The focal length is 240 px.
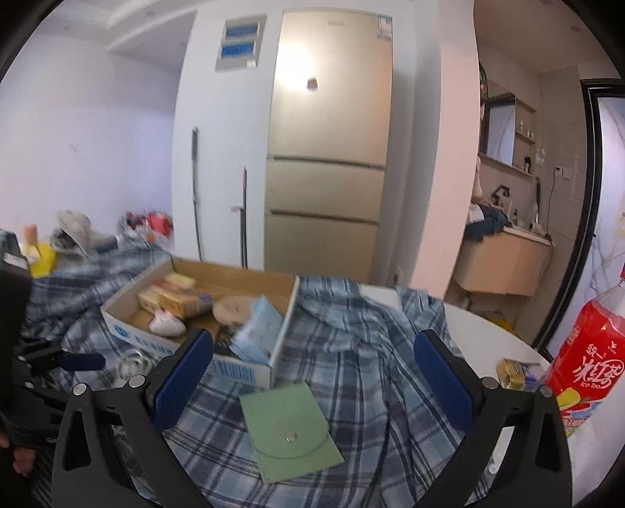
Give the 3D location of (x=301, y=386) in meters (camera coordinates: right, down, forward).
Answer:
(-0.010, 0.126, 0.218)

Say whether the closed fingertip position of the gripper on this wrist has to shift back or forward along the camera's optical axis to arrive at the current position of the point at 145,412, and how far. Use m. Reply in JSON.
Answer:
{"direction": "back", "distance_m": 0.082}

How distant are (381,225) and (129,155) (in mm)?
2988

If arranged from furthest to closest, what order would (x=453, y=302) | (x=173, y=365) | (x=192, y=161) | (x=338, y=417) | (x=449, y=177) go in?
(x=453, y=302) > (x=192, y=161) > (x=449, y=177) > (x=338, y=417) > (x=173, y=365)

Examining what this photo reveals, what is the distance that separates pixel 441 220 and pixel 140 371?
1253 mm

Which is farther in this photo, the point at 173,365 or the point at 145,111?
the point at 145,111

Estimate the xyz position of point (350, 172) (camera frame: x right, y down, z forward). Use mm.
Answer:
(166, -379, 968)

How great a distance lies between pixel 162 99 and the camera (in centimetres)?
229.8

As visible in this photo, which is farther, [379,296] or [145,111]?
[145,111]

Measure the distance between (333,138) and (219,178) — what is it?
0.96 meters

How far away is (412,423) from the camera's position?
16.5 cm

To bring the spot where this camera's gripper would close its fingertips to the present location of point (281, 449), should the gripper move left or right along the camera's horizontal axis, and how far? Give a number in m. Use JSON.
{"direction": "left", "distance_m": 0.026}

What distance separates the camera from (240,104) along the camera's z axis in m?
1.32

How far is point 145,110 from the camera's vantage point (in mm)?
2097

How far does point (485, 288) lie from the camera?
46.05 inches

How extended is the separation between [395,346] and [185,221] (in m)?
1.85

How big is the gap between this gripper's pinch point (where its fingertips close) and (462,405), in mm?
87

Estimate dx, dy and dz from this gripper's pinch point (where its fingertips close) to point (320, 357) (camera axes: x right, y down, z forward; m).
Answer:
(0.009, 0.079, 0.144)

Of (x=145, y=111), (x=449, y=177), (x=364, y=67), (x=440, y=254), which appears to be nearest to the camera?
(x=364, y=67)

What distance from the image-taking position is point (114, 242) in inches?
18.98

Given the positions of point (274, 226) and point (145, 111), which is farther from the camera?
point (145, 111)

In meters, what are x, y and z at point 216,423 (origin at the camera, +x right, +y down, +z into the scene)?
(-0.087, 0.149, 0.171)

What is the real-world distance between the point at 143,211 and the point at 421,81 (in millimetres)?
3372

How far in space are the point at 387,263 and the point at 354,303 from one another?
1398 mm

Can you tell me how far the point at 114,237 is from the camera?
48.8 cm

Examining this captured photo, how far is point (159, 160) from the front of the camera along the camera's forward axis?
2670 mm

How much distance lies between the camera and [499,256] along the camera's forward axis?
1.06 meters
